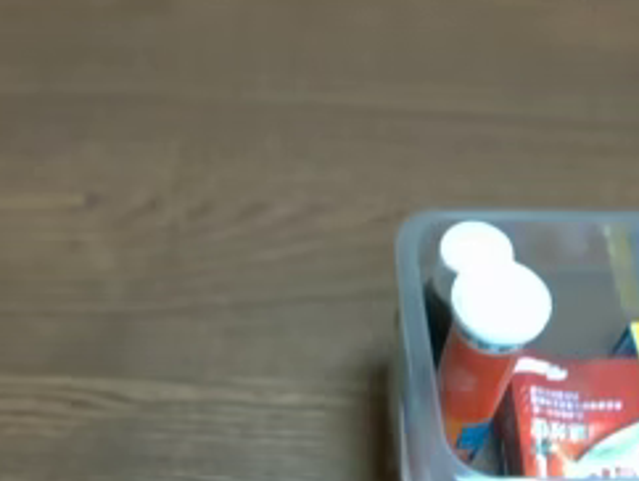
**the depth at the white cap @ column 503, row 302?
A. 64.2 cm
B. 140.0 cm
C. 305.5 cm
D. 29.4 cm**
D. 29.4 cm

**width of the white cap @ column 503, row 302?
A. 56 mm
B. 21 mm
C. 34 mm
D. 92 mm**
C. 34 mm

